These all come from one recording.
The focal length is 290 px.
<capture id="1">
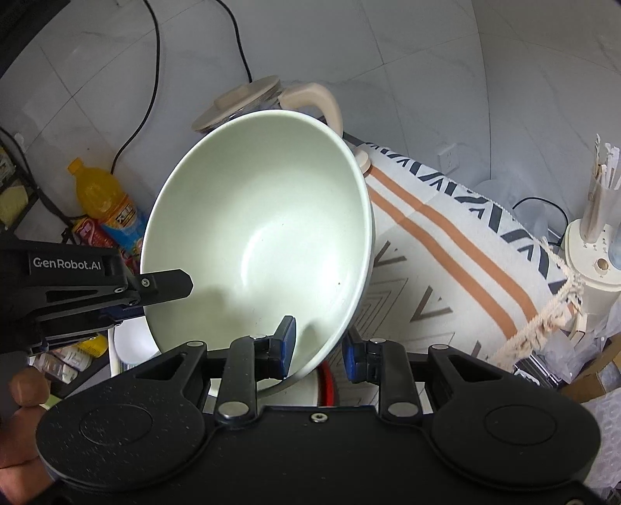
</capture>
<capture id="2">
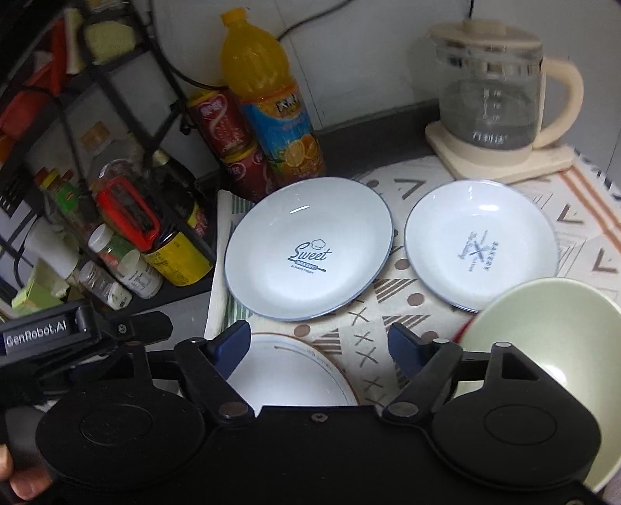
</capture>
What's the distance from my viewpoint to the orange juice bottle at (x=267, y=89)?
30.2 centimeters
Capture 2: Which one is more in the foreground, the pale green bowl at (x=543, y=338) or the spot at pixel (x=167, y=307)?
the pale green bowl at (x=543, y=338)
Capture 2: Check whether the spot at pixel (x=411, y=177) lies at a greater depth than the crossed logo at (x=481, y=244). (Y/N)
Y
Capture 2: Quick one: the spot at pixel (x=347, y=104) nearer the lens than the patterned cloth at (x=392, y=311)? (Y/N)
N
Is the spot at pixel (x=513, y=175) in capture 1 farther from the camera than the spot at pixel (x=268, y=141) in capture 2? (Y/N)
Y
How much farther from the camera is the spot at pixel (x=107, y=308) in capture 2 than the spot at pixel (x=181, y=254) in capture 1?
22.5 centimeters
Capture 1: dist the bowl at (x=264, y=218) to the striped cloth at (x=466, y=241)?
24.4 centimeters
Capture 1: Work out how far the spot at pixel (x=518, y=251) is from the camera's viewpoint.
27.0 centimeters
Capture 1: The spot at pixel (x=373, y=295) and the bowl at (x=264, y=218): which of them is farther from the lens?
the spot at pixel (x=373, y=295)
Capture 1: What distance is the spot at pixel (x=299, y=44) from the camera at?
45.4 centimeters
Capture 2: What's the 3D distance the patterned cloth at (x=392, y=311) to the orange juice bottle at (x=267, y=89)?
29.0 centimeters
